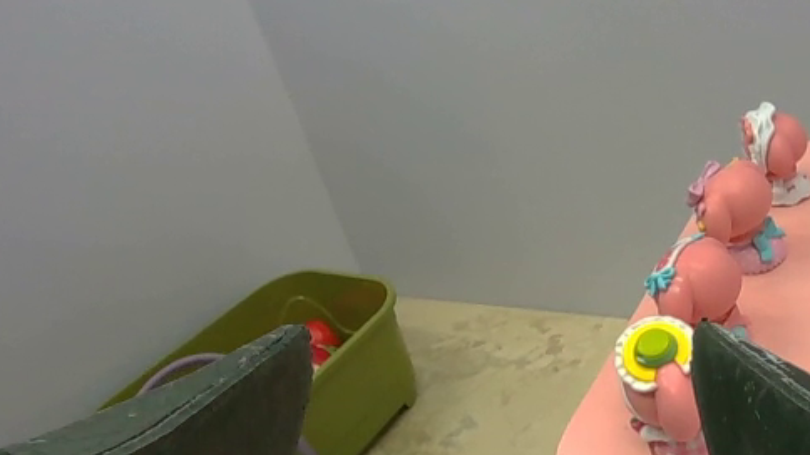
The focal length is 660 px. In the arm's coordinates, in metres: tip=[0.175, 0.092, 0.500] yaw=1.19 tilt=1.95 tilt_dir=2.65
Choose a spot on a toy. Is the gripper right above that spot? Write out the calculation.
Toy: pixel (775, 138)
Spot straight below the gripper: below the picture
Offset right in the picture ~ 0.147 m
Offset up in the picture ~ 0.255 m
Picture right, in the arm's axes = (cos(yaw), sin(yaw)) = (cos(1.19), sin(1.19)) = (0.372, 0.928)
Picture up, in the arm's axes = (-sin(yaw), cos(yaw)) = (-0.928, 0.372)
Move = offset right * picture right + offset up * picture up = 0.147 * (0.372, 0.928) + 0.255 * (-0.928, 0.372) = (-0.182, 0.231) m
Target = tip + move = (0.175, 0.092) + (-0.182, 0.231) = (-0.007, 0.323) m
Distance to move = sqrt((-0.182)**2 + 0.231**2) = 0.294 m
Lined up (within 0.02 m)? 0.294 >= 0.02, so no
